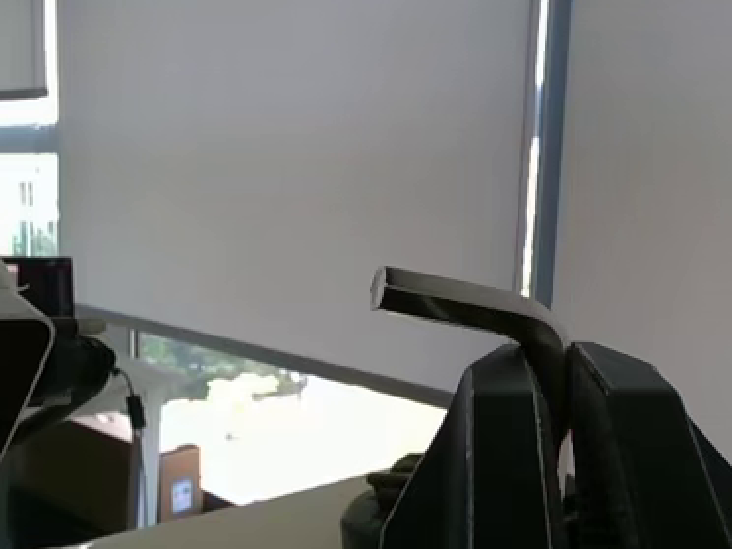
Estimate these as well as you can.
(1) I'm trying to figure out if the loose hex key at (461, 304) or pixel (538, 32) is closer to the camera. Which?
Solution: loose hex key at (461, 304)
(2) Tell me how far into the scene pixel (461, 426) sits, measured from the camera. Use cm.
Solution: 7.4
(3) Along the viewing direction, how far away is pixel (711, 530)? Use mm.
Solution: 61
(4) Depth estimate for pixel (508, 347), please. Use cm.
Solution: 9.0
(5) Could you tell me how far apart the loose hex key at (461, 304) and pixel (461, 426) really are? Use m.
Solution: 0.019
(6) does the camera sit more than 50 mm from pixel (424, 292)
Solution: yes
